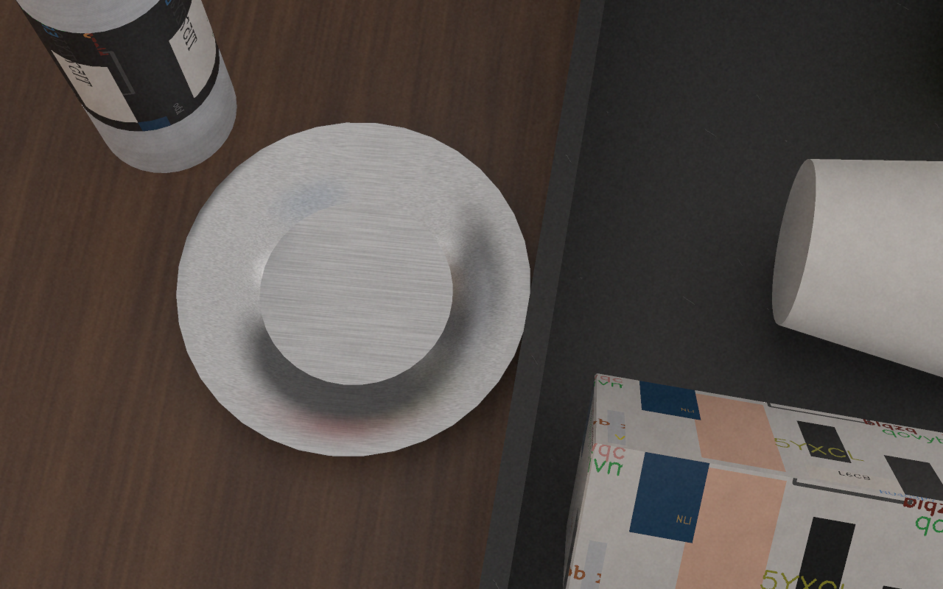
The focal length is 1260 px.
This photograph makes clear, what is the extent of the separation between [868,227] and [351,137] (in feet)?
0.697

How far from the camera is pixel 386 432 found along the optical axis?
1.596 ft

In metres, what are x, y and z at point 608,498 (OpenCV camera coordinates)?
(0.044, 0.066, 0.407)

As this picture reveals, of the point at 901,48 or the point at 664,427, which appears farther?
the point at 901,48

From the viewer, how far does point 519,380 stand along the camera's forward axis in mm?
430

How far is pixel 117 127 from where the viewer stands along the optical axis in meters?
0.499

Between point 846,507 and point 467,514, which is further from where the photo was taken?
point 467,514

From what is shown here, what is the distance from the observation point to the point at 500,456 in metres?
0.498

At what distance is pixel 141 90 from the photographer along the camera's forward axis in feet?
1.540

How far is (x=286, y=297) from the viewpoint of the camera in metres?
0.515

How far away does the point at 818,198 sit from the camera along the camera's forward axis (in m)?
0.447

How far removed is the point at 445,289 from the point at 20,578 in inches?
7.86

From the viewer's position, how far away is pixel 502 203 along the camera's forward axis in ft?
1.692

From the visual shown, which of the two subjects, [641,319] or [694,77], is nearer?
[641,319]

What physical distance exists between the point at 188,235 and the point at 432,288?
0.101m

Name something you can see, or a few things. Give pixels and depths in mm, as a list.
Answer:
- plate (353, 289): 516 mm

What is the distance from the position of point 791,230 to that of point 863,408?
0.262ft

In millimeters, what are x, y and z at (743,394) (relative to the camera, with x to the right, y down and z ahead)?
(109, 40, 503)
